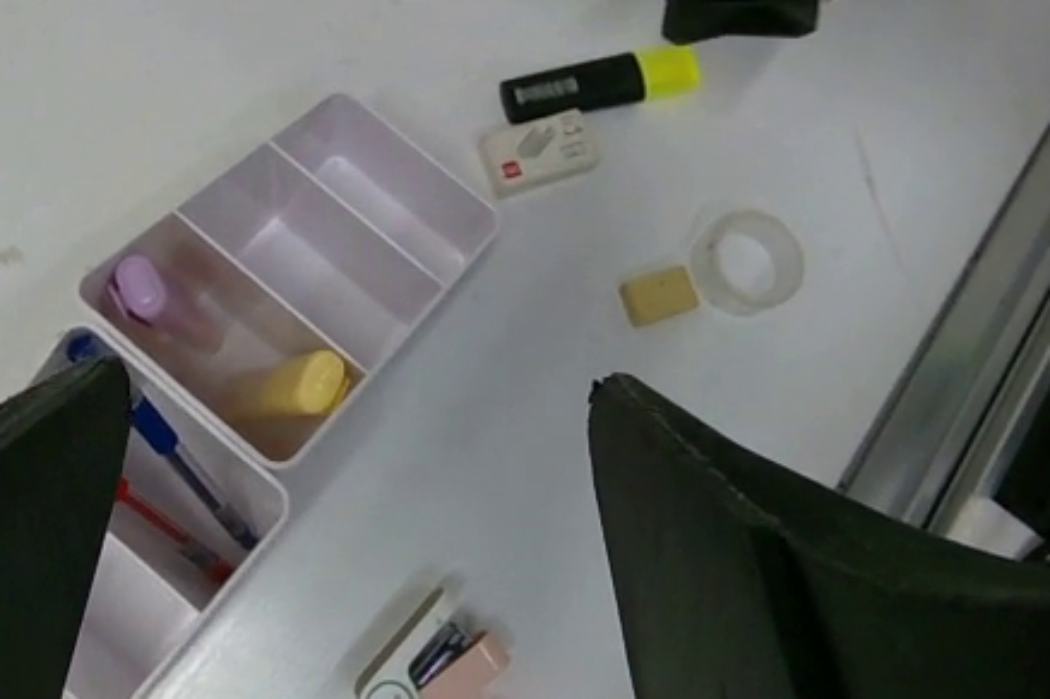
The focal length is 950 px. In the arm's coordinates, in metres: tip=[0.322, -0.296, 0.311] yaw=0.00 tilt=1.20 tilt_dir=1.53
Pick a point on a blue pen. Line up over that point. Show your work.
Blue pen: pixel (217, 510)
Where the gripper would land: (312, 516)
Gap right in the image: about -0.040 m
Gap up in the image: about 0.000 m
Image right, in the arm's axes = (cos(yaw), sin(yaw)) = (cos(0.00), sin(0.00)) = (1.000, 0.000)
Image up, in the arm's axes = (-sin(yaw), cos(yaw)) = (0.000, 1.000)
Move = gap right * image right + gap up * image up = -0.040 * (1.000, 0.000) + 0.000 * (0.000, 1.000) = (-0.040, 0.000) m
Goal = tip + move = (0.322, -0.296) + (-0.040, 0.000) = (0.282, -0.296) m
Length of the move = sqrt((-0.040)^2 + 0.000^2) = 0.040 m
Already lined up (within 0.02 m)? 0.040 >= 0.02, so no
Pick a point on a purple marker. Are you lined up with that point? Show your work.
Purple marker: pixel (142, 296)
Where the gripper would land: (312, 516)
Gap right in the image: about -0.063 m
Gap up in the image: about 0.065 m
Image right, in the arm's axes = (cos(yaw), sin(yaw)) = (cos(0.00), sin(0.00)) = (1.000, 0.000)
Image up, in the arm's axes = (-sin(yaw), cos(yaw)) = (0.000, 1.000)
Move = gap right * image right + gap up * image up = -0.063 * (1.000, 0.000) + 0.065 * (0.000, 1.000) = (-0.063, 0.065) m
Goal = tip + move = (0.322, -0.296) + (-0.063, 0.065) = (0.259, -0.231) m
Length of the move = sqrt((-0.063)^2 + 0.065^2) = 0.091 m
Lined up (within 0.02 m)? 0.091 >= 0.02, so no
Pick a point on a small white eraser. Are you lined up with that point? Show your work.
Small white eraser: pixel (539, 152)
Where the gripper would land: (312, 516)
Gap right in the image: about 0.107 m
Gap up in the image: about 0.176 m
Image right, in the arm's axes = (cos(yaw), sin(yaw)) = (cos(0.00), sin(0.00)) = (1.000, 0.000)
Image up, in the arm's axes = (-sin(yaw), cos(yaw)) = (0.000, 1.000)
Move = gap right * image right + gap up * image up = 0.107 * (1.000, 0.000) + 0.176 * (0.000, 1.000) = (0.107, 0.176) m
Goal = tip + move = (0.322, -0.296) + (0.107, 0.176) = (0.429, -0.120) m
Length of the move = sqrt(0.107^2 + 0.176^2) = 0.206 m
Lined up (within 0.02 m)? 0.206 >= 0.02, so no
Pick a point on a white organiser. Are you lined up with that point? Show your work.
White organiser: pixel (335, 236)
Where the gripper would land: (312, 516)
Gap right in the image: about 0.006 m
Gap up in the image: about 0.117 m
Image right, in the arm's axes = (cos(yaw), sin(yaw)) = (cos(0.00), sin(0.00)) = (1.000, 0.000)
Image up, in the arm's axes = (-sin(yaw), cos(yaw)) = (0.000, 1.000)
Move = gap right * image right + gap up * image up = 0.006 * (1.000, 0.000) + 0.117 * (0.000, 1.000) = (0.006, 0.117) m
Goal = tip + move = (0.322, -0.296) + (0.006, 0.117) = (0.328, -0.179) m
Length of the move = sqrt(0.006^2 + 0.117^2) = 0.117 m
Lined up (within 0.02 m)? 0.117 >= 0.02, so no
